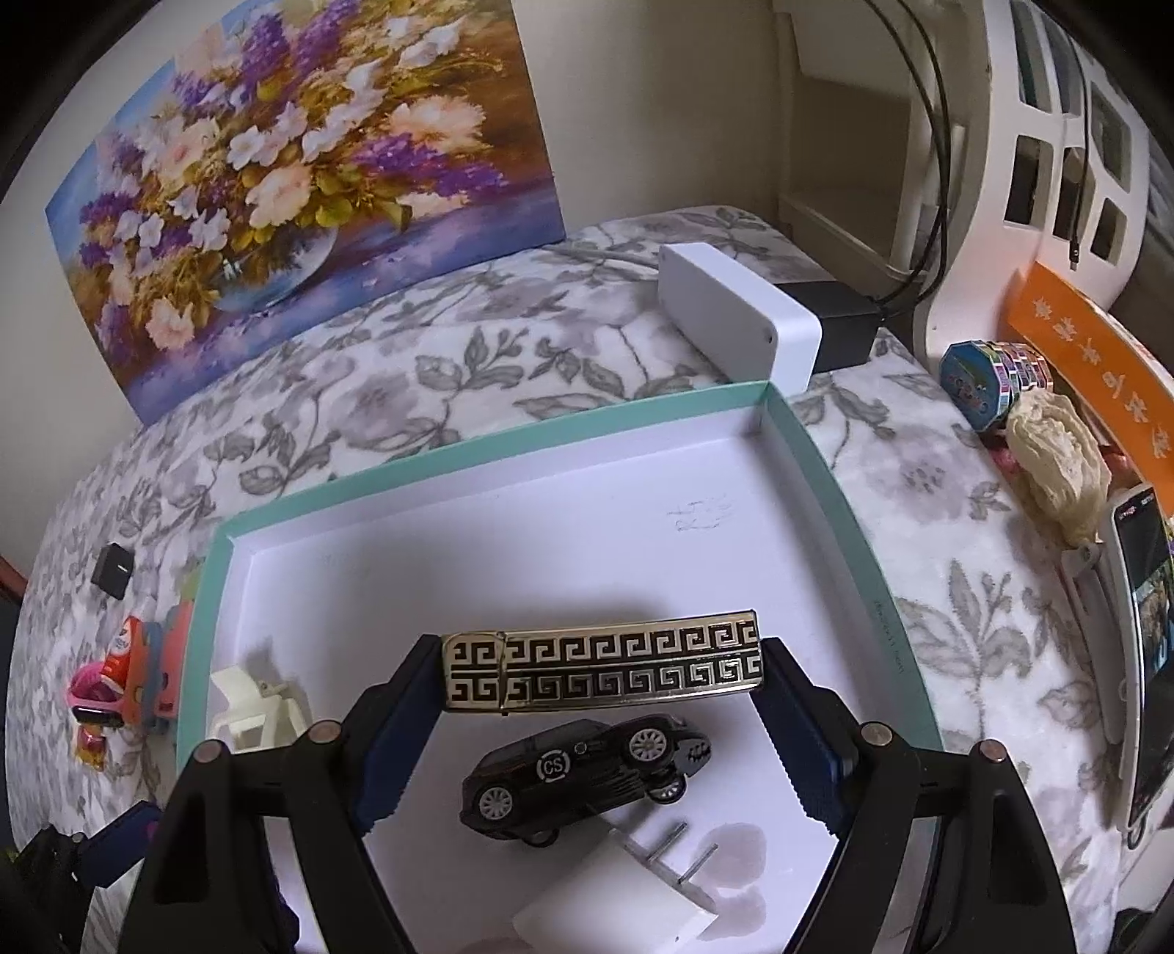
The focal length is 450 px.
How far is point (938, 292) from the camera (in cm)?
18.9
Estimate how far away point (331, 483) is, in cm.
18.5
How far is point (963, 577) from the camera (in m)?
0.147
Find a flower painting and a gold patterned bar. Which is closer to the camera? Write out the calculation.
Flower painting: pixel (315, 216), depth ≈ 28.1 cm
Gold patterned bar: pixel (593, 667), depth ≈ 10.3 cm
Compare the depths: 10.3 < 28.1
Closer to the camera: gold patterned bar
